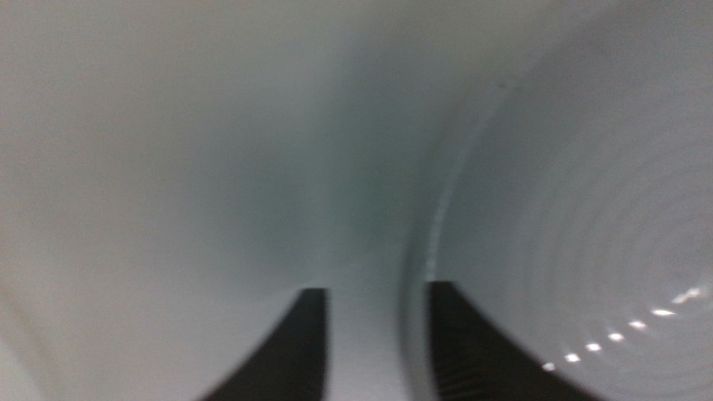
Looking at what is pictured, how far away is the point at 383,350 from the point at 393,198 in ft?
0.153

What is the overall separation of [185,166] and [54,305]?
0.171ft

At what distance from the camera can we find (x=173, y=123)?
0.415ft

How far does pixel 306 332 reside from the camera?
93 mm

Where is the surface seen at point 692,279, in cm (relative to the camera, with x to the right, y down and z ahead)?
(9.9, 2.3, 15.2)

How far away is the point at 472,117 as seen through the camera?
13.3 centimetres

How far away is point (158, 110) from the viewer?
4.93 inches

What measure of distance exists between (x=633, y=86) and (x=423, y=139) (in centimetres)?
5.7

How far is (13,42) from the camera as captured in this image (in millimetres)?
118

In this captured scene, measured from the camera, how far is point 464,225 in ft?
0.461

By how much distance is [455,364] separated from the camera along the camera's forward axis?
9.0cm

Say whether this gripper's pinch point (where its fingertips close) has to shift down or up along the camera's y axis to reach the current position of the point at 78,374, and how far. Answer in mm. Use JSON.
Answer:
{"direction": "down", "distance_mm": 19}

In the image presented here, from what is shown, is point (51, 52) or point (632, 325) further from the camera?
point (632, 325)

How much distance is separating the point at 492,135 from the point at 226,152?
70 mm

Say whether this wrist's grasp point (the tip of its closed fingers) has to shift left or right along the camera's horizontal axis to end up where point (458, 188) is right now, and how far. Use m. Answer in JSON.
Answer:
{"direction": "right", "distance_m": 0.023}

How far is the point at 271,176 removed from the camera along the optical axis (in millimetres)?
132

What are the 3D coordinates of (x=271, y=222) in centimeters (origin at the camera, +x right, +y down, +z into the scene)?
(-2.4, 0.5, 13.6)

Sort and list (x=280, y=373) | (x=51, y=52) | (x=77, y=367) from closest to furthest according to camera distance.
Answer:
(x=280, y=373), (x=51, y=52), (x=77, y=367)

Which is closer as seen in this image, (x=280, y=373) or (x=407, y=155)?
(x=280, y=373)

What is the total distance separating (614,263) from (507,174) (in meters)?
0.045

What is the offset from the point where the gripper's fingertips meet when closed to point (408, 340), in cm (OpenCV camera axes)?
(1.0, 1.1, 2.8)

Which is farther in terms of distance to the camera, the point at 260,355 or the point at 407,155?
the point at 407,155

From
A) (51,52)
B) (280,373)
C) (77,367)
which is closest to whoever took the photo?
(280,373)

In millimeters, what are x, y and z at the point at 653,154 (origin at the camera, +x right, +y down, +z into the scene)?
(80, -13, 139)

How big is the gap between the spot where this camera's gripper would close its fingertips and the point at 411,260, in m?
0.026

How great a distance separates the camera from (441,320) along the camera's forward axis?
98mm
